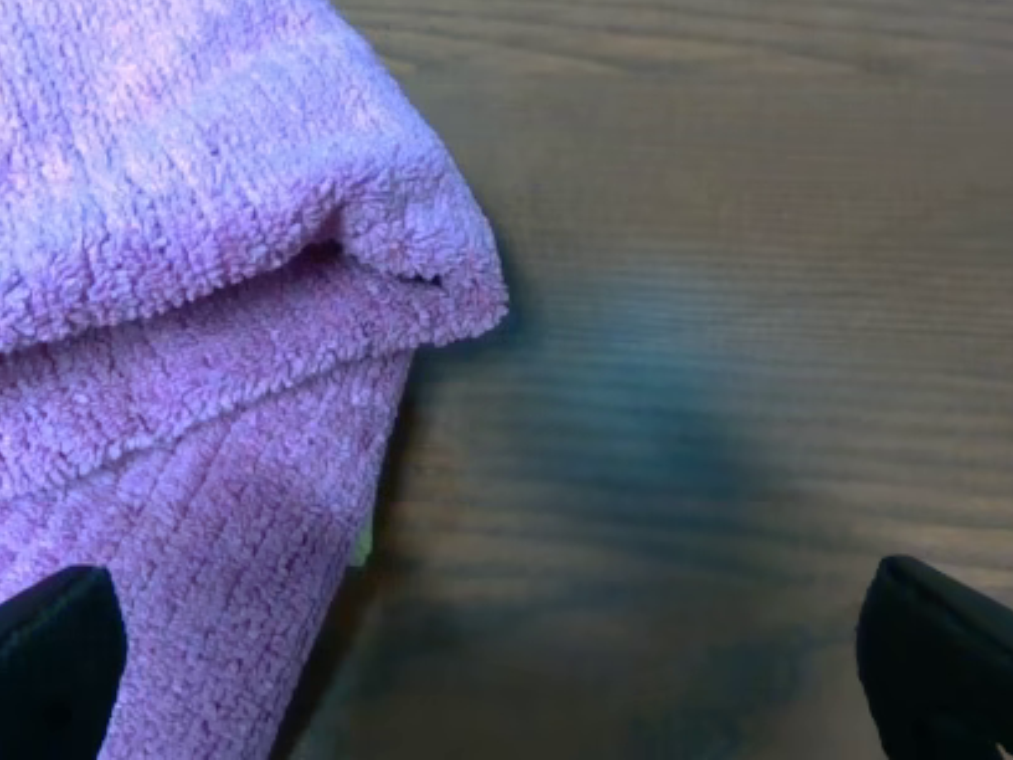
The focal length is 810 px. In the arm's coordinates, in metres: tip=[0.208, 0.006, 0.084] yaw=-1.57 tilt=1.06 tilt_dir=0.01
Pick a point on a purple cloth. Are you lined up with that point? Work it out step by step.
Purple cloth: at (85, 237)
Where the gripper would land if it went straight down: (473, 718)
Offset right in the picture ≈ -0.071 m
Offset up in the picture ≈ 0.067 m
Picture right, in the arm's axes = (cos(yaw), sin(yaw)) = (cos(-1.57), sin(-1.57)) = (0.001, -1.000)
Picture up, in the arm's axes = (-sin(yaw), cos(yaw)) = (1.000, 0.001)
Move = offset right · picture right + offset up · picture up = -0.071 · (0.001, -1.000) + 0.067 · (1.000, 0.001) = (0.067, 0.071) m
Target = tip + move = (0.208, 0.006) + (0.067, 0.071) = (0.275, 0.077) m
Distance to move = √(0.067² + 0.071²) = 0.098 m
Lined up (within 0.02 m)? 0.098 ≥ 0.02, so no
